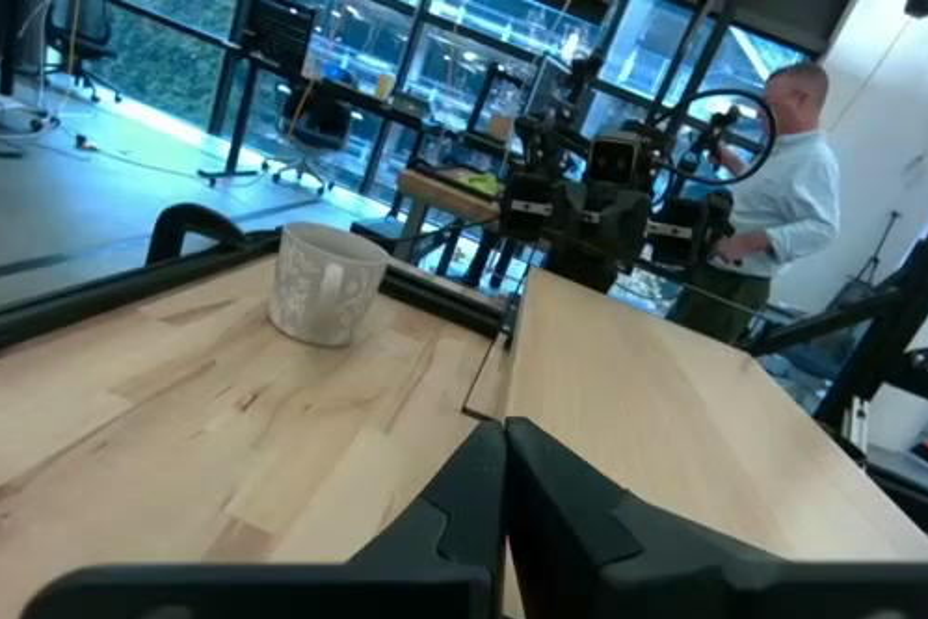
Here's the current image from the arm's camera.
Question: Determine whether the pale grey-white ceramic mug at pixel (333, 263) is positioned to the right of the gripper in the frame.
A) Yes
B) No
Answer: B

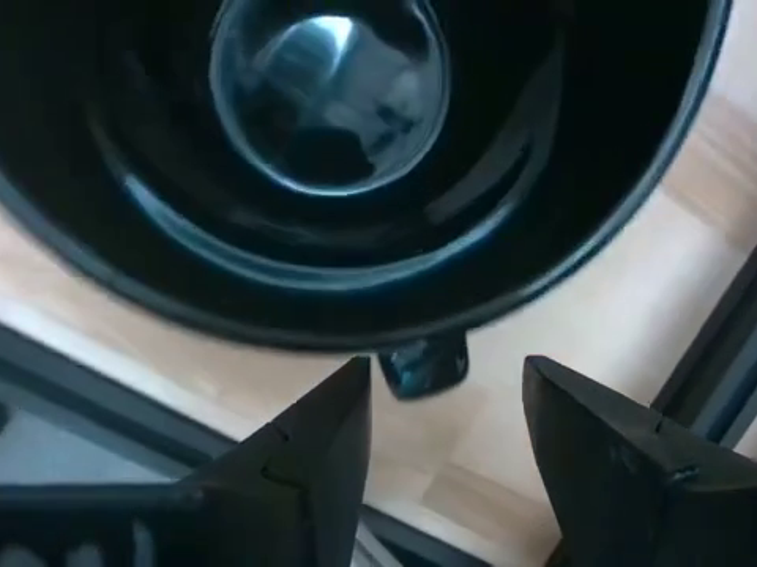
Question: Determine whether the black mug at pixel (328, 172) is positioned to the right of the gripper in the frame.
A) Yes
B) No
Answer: B

